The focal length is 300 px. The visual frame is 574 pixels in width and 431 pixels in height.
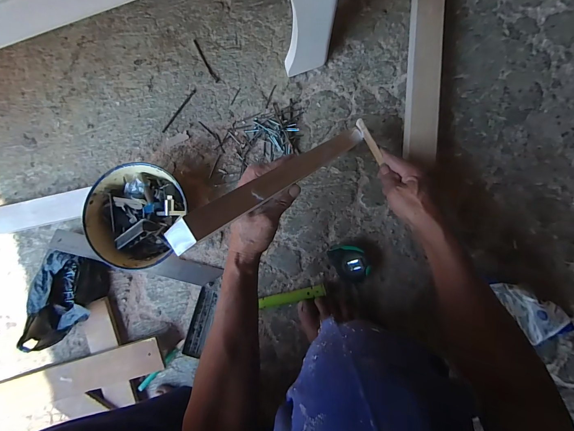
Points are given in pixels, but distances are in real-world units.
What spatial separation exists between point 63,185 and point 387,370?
67.6 cm

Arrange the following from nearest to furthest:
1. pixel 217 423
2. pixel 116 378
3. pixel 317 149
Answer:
pixel 217 423, pixel 317 149, pixel 116 378

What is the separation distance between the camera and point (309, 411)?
0.197 meters

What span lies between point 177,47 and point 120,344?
59.9cm

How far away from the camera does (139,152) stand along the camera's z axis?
58.8cm

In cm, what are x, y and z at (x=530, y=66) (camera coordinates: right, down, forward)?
(45.0, -28.0, 57.4)

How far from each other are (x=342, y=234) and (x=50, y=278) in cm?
57.1

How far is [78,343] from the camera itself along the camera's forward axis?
0.587 m

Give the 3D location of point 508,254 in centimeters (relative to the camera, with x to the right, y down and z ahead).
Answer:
(39.5, 6.8, 57.0)

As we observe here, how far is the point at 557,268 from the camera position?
57.5 cm

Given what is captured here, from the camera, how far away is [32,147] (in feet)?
1.935

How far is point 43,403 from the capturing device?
0.585m

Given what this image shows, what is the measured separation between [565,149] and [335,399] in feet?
2.165

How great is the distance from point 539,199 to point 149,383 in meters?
0.811

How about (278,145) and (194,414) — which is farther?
(278,145)

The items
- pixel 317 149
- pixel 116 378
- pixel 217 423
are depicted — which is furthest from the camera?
pixel 116 378

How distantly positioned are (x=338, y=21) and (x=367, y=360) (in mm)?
606

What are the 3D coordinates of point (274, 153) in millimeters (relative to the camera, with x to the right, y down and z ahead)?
(-27, -123, 578)

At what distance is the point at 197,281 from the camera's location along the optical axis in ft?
1.879

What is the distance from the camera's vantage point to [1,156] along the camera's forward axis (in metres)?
0.587

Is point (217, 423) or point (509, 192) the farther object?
point (509, 192)

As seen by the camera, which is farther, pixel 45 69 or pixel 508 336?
pixel 45 69

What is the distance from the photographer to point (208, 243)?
58.5cm
